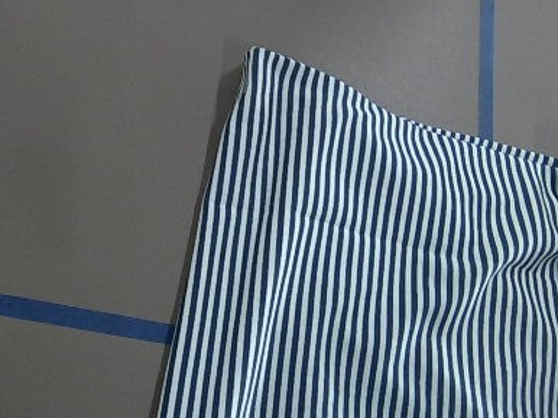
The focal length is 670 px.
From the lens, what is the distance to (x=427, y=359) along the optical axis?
366 millimetres

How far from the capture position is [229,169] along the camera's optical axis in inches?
14.12

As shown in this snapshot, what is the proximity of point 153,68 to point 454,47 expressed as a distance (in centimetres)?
19.1

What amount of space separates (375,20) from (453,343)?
194 millimetres

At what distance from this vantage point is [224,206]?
0.354 metres

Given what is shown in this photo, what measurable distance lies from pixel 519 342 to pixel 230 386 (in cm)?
16.5

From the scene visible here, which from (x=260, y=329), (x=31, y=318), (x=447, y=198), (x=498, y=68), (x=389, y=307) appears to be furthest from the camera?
(x=498, y=68)

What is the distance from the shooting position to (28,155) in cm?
32.9

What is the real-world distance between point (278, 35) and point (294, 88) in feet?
0.128

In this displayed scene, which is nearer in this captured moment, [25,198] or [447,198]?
[25,198]

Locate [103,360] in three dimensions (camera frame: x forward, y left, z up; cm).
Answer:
(31.7, 8.4, -7.2)

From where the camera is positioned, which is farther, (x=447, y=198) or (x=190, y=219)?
(x=447, y=198)

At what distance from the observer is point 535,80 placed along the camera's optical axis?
0.443 metres

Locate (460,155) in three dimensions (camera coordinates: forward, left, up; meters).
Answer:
(0.406, -0.105, 0.032)

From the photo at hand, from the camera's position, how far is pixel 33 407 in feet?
0.990

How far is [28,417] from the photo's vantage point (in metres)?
0.300

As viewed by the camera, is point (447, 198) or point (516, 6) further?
point (516, 6)

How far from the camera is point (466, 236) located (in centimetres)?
38.8

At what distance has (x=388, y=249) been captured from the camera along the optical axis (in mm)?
376

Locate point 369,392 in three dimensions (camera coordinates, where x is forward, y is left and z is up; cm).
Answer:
(35.3, -4.5, -9.3)

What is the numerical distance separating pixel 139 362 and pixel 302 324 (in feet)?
0.278

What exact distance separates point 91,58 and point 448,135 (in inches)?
8.41

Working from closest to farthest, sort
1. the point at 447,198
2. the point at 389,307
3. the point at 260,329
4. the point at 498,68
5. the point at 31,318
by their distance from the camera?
the point at 31,318
the point at 260,329
the point at 389,307
the point at 447,198
the point at 498,68
